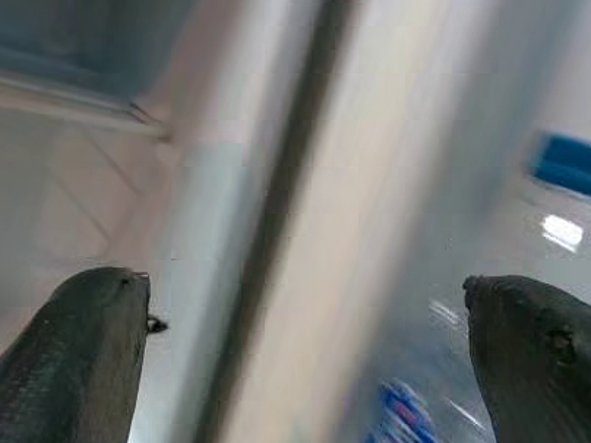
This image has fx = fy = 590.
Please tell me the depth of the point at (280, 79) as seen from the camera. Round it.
24 cm.
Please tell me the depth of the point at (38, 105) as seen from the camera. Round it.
38 cm.
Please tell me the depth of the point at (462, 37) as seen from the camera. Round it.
16 cm.
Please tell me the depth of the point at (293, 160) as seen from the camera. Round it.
24 cm.
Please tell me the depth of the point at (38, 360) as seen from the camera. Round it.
6 cm.
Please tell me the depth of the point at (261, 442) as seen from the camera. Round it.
24 cm.
